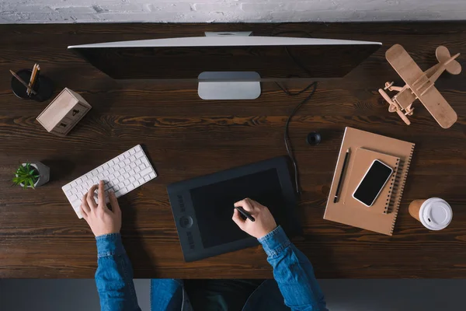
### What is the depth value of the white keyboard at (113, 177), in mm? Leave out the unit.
1118

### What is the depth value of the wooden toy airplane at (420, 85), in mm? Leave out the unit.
1053

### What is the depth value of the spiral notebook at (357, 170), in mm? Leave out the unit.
1114

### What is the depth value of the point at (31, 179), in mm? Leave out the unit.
1068

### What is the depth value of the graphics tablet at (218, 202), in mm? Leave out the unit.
1117

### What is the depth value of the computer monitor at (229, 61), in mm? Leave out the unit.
942

